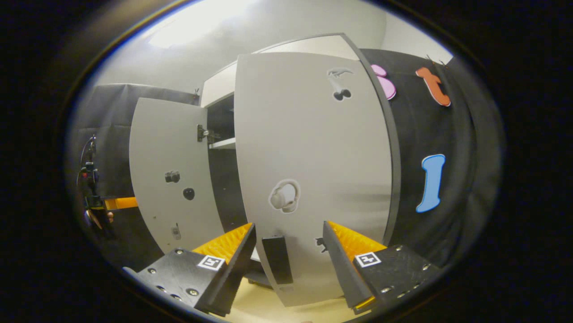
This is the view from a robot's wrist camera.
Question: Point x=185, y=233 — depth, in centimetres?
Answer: 28.0 centimetres, roughly.

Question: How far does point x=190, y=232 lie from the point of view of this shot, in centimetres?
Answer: 29.5 centimetres.

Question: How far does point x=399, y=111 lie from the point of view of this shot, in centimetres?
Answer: I'd say 42.6 centimetres.

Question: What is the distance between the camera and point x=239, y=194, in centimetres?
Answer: I'd estimate 54.3 centimetres.

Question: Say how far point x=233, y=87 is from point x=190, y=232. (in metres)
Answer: It's about 0.489 metres.

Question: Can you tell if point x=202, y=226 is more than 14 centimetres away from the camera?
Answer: Yep.

